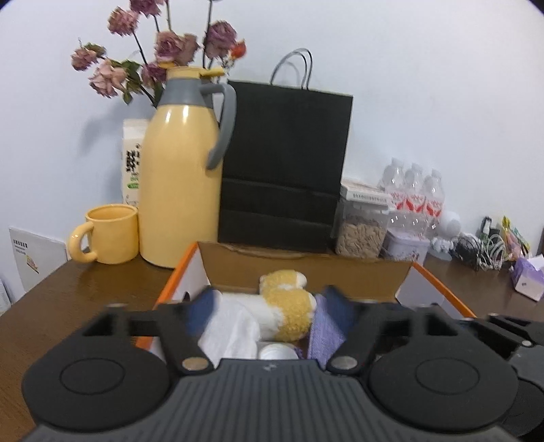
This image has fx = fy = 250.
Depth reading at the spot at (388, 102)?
Around 526 millimetres
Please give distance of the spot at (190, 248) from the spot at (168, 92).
Around 237 millimetres
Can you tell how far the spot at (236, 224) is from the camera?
Around 510 millimetres
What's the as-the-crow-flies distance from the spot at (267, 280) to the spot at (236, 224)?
Around 234 millimetres
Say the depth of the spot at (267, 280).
Around 295 millimetres
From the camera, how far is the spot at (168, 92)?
Around 323 millimetres
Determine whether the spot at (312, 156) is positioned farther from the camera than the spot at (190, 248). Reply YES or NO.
YES
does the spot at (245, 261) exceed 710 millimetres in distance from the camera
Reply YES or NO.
NO
